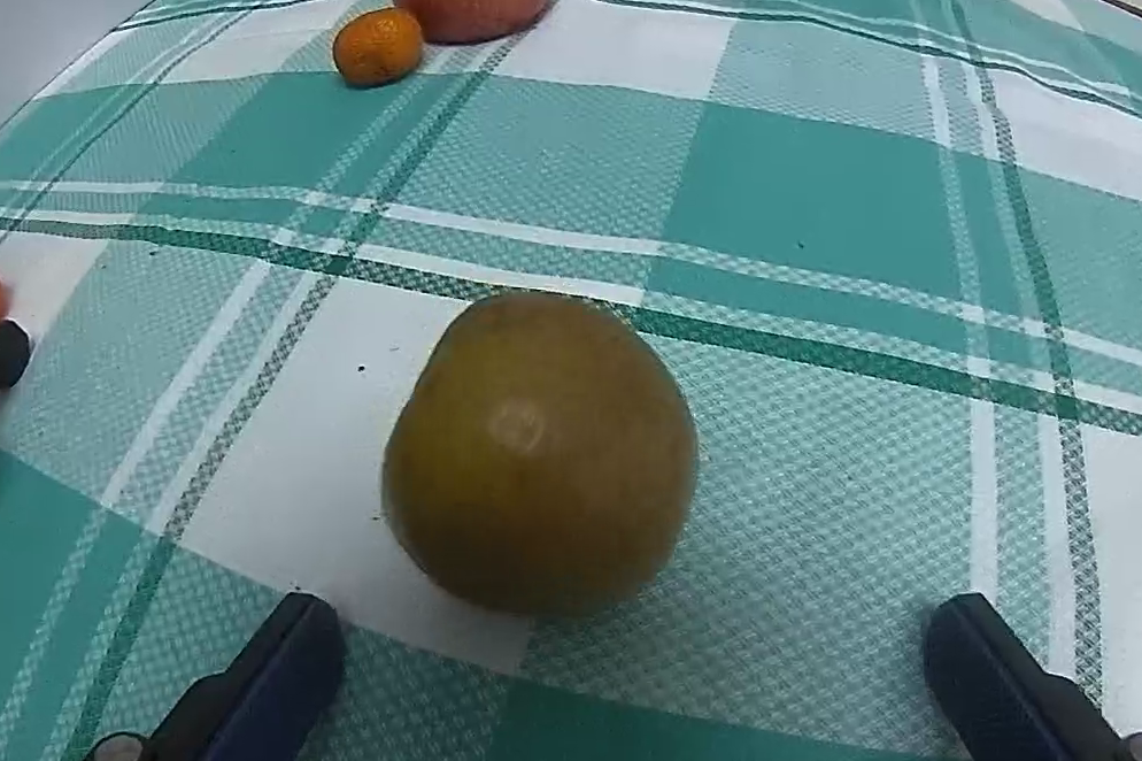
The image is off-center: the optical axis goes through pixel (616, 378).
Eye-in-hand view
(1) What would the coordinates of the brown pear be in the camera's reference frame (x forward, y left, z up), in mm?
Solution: (85, 11, -7)
